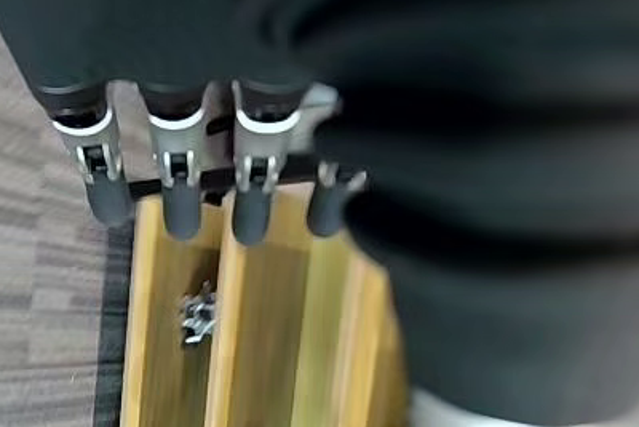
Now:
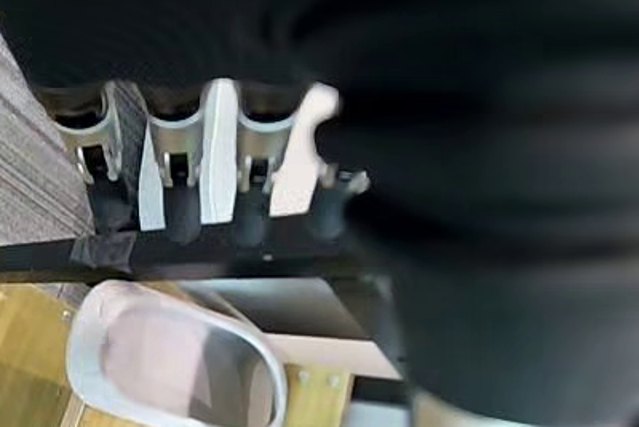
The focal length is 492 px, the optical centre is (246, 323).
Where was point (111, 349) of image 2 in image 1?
hidden
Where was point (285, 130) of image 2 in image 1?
on the gripper
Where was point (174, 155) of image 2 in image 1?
on the gripper
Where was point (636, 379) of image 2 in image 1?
on the gripper
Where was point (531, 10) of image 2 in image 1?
on the gripper
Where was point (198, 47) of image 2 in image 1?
on the gripper
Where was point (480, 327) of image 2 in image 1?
on the gripper
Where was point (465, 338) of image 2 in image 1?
on the gripper
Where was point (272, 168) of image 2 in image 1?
on the gripper
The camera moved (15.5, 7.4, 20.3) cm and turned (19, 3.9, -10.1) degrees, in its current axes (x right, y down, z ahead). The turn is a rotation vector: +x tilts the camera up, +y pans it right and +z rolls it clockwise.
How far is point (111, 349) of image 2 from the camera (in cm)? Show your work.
Same point in image 1: hidden, so can't triangulate
Depth: about 27.3 cm
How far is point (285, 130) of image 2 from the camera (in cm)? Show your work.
Same point in image 1: it moves with the camera, so can't triangulate
Depth: about 13.2 cm
